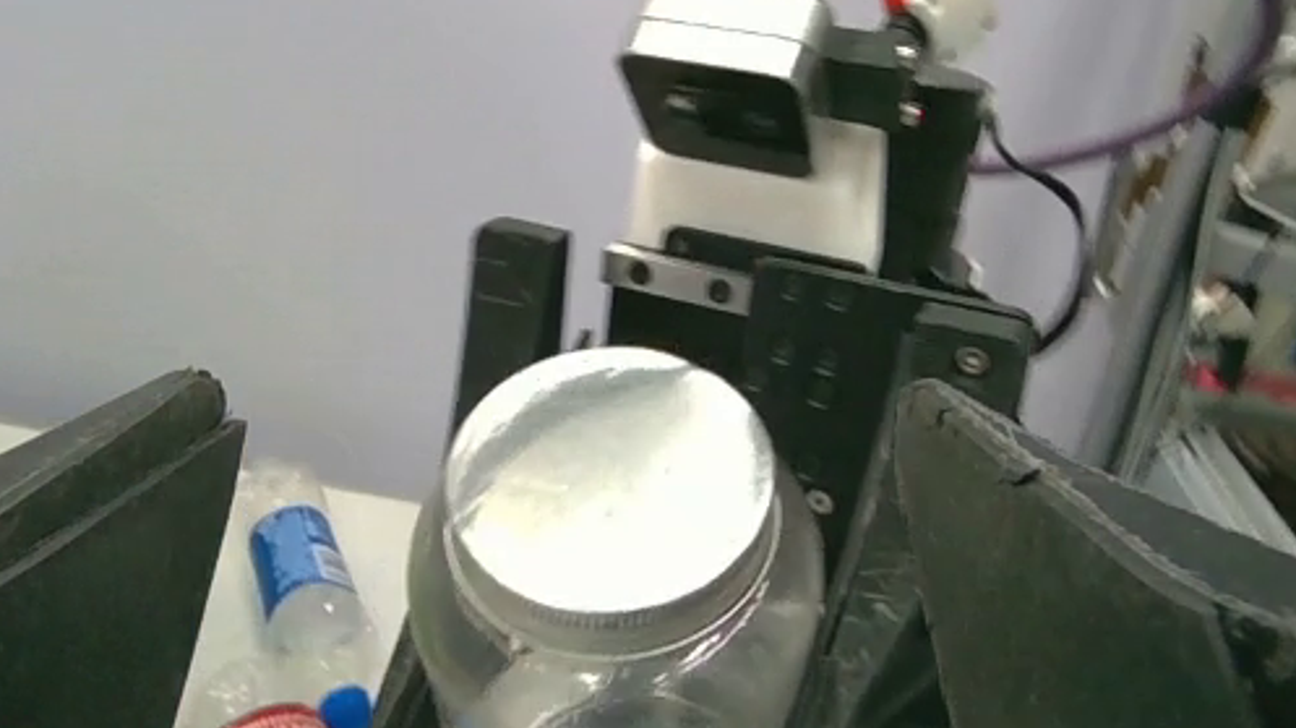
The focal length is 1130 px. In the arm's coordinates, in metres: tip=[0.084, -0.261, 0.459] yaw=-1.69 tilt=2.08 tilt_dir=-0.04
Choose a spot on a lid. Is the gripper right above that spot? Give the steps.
Lid: pixel (606, 478)
Going straight down, the gripper lands at: (521, 642)
Error right in the picture ≈ 0.010 m
Error up in the picture ≈ 0.023 m
Picture right, in the arm's axes = (cos(yaw), sin(yaw)) = (cos(-1.69), sin(-1.69)) = (-0.119, -0.993)
Picture up, in the arm's axes = (-sin(yaw), cos(yaw)) = (0.993, -0.119)
Move = error right × picture right + error up × picture up = 0.010 × (-0.119, -0.993) + 0.023 × (0.993, -0.119) = (0.022, -0.013) m
Target = tip + move = (0.084, -0.261) + (0.022, -0.013) = (0.106, -0.274) m
Length of the move = √(0.022² + (-0.013)²) = 0.026 m
Lined up (within 0.02 m)? 0.026 ≥ 0.02, so no
